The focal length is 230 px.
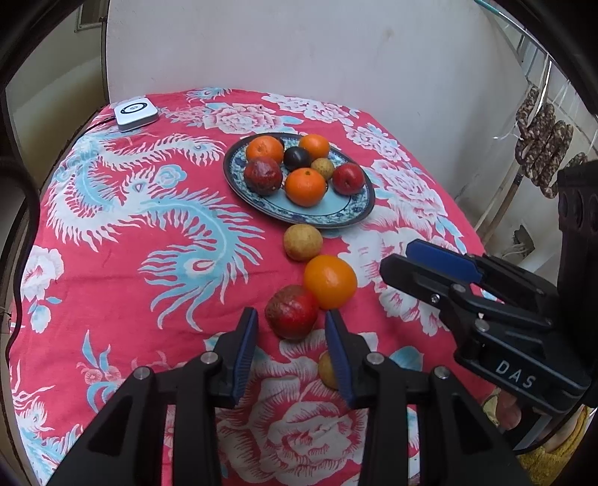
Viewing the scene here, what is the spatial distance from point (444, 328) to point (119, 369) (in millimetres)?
244

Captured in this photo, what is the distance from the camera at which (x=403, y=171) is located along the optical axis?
302 millimetres

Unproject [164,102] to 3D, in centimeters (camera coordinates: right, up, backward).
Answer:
(-20.1, 24.8, -26.9)

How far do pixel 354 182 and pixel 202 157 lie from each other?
0.15m

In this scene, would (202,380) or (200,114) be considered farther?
(200,114)

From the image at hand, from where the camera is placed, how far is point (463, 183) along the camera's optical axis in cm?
81.2

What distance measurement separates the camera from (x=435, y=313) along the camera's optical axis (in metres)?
0.17

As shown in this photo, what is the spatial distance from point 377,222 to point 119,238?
0.22 metres

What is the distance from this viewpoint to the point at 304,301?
0.389 feet

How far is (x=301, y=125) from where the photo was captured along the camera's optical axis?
0.986 ft

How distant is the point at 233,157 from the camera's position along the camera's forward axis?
0.20 metres

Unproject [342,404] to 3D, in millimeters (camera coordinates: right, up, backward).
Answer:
(32, -89, -113)

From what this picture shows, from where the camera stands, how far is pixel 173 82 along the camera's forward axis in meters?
0.28

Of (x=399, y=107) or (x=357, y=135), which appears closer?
(x=357, y=135)

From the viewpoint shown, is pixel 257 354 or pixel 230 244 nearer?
pixel 257 354

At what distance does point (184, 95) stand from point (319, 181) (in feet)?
1.05

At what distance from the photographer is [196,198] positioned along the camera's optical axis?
17.4cm
